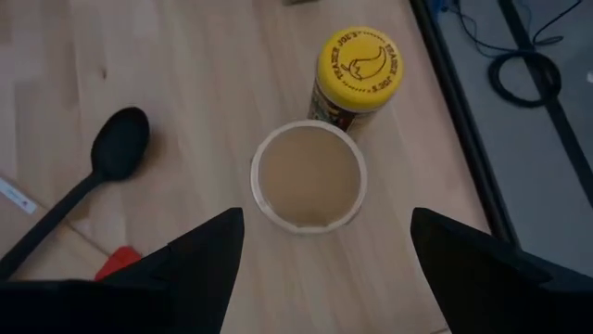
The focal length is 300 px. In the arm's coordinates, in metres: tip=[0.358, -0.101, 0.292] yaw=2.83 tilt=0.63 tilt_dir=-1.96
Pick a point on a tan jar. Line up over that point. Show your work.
Tan jar: pixel (308, 176)
Where the gripper would land: (316, 227)
Error right in the image ≈ -0.004 m
Error up in the image ≈ 0.027 m
Image right, in the arm's axes = (cos(yaw), sin(yaw)) = (cos(2.83), sin(2.83)) = (-0.952, 0.307)
Image up, in the arm's axes = (-sin(yaw), cos(yaw)) = (-0.307, -0.952)
Move = error right * image right + error up * image up = -0.004 * (-0.952, 0.307) + 0.027 * (-0.307, -0.952) = (-0.004, -0.027) m
Goal = tip + move = (0.358, -0.101) + (-0.004, -0.027) = (0.354, -0.128) m
Length of the move = sqrt((-0.004)^2 + (-0.027)^2) = 0.027 m
Lined up already (within 0.02 m)? 0.027 >= 0.02, so no
